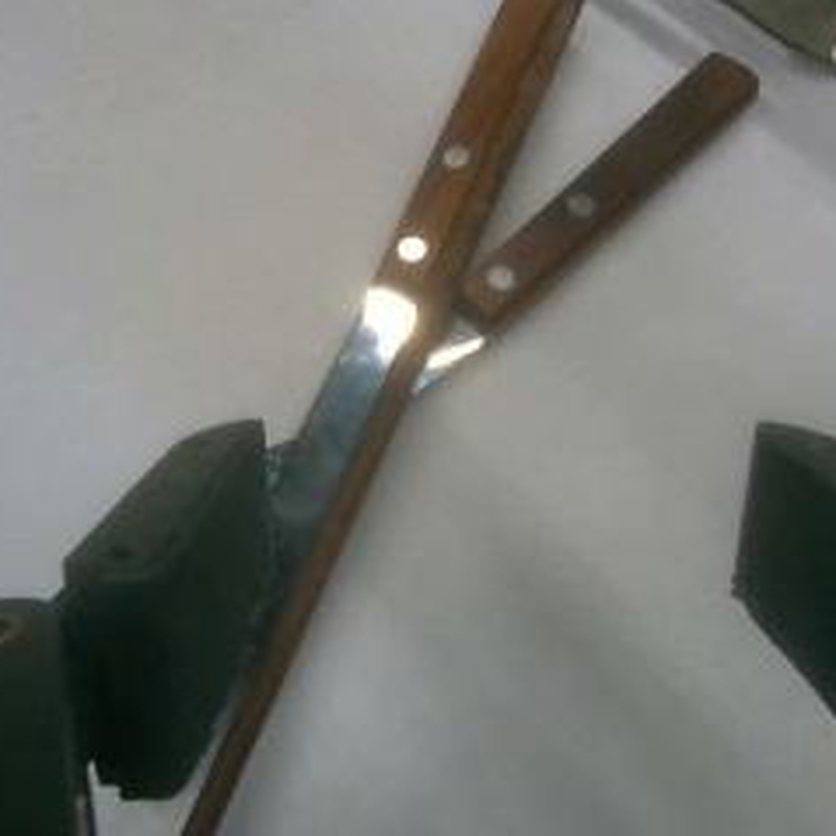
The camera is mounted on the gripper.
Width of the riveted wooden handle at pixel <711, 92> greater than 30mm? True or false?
false
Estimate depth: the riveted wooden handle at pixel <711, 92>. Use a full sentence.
The riveted wooden handle at pixel <711, 92> appears at a camera distance of 19cm.
